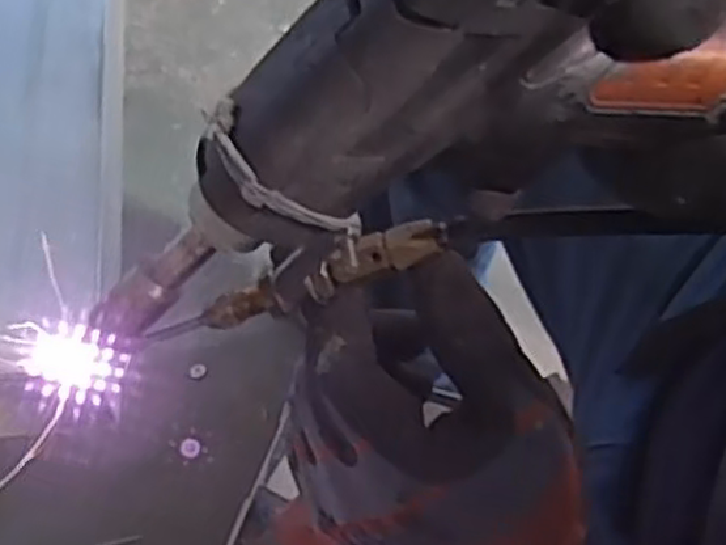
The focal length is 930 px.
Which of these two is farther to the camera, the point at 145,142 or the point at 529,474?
the point at 145,142

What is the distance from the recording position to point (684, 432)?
41.1cm

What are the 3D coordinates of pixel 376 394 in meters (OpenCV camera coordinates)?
(0.004, 0.040, 0.305)

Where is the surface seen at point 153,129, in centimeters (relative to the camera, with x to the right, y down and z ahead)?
(-27.6, -18.9, 122.9)

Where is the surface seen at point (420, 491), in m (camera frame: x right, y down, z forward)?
(0.019, 0.071, 0.300)

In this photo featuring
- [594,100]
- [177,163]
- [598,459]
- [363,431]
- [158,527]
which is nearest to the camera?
[594,100]

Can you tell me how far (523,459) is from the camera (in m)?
0.313

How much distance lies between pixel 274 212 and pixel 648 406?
272 mm

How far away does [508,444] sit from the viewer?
0.309 meters

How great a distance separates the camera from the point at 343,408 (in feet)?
0.988

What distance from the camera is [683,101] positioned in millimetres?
245

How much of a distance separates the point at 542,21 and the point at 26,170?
244 millimetres

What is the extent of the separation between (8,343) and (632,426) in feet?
0.942

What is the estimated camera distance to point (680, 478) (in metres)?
0.400

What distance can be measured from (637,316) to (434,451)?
8.36 inches

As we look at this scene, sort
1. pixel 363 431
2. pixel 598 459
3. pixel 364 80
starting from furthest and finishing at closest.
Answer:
pixel 598 459
pixel 363 431
pixel 364 80

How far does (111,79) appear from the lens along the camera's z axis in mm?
412

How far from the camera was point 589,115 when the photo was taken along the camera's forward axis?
24.2cm

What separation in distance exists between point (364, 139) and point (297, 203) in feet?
0.091

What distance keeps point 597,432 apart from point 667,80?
0.851 ft

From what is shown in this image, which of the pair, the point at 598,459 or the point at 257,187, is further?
the point at 598,459

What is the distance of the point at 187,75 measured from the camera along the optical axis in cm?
129.7

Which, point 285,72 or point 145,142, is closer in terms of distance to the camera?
point 285,72
